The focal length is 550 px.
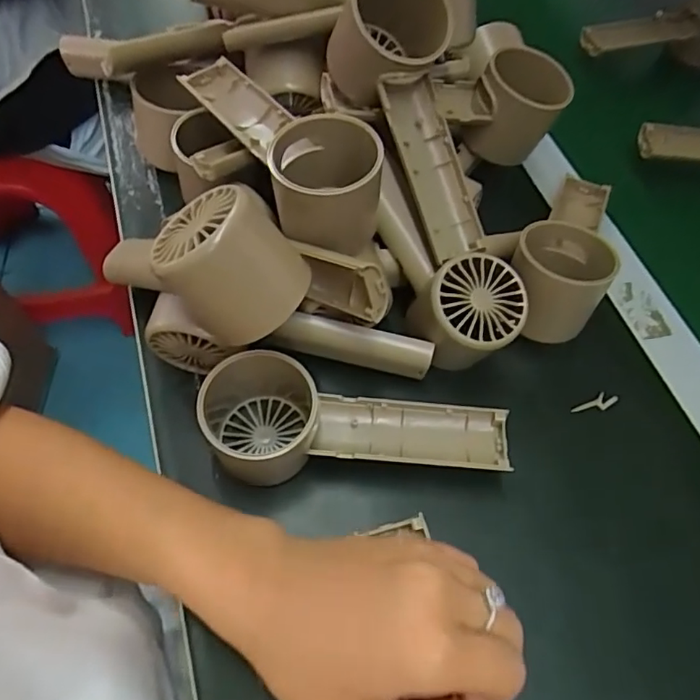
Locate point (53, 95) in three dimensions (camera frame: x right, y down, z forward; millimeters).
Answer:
(-407, -350, 759)

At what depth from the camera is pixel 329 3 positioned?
35.6cm

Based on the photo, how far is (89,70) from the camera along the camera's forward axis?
1.470 feet

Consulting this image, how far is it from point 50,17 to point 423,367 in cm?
72.9

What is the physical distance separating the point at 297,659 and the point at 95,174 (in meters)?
0.870

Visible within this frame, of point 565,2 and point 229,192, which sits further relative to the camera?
point 565,2

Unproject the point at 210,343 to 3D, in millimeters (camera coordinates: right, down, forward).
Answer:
(-74, -4, 295)

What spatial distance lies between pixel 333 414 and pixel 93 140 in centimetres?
69.9

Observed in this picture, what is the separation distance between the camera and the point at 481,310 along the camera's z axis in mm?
298

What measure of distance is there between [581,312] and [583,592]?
6.30 inches

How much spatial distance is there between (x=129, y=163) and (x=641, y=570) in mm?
422

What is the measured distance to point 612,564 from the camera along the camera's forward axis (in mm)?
292

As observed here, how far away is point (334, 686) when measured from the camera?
0.200 metres

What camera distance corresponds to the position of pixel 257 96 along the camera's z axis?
0.335 metres

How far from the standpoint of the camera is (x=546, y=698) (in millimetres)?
267

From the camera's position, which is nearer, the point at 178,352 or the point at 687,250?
the point at 178,352

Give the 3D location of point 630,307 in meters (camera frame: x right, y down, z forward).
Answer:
(0.188, -0.028, 0.372)

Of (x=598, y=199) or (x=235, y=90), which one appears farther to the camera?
(x=598, y=199)

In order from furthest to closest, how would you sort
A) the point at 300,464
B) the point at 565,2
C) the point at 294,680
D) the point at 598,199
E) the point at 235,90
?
the point at 565,2, the point at 598,199, the point at 235,90, the point at 300,464, the point at 294,680

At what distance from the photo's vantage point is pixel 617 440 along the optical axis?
0.323 metres

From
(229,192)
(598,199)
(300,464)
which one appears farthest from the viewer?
(598,199)

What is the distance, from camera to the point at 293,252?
0.885 ft

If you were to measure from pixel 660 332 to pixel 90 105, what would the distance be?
0.758 meters
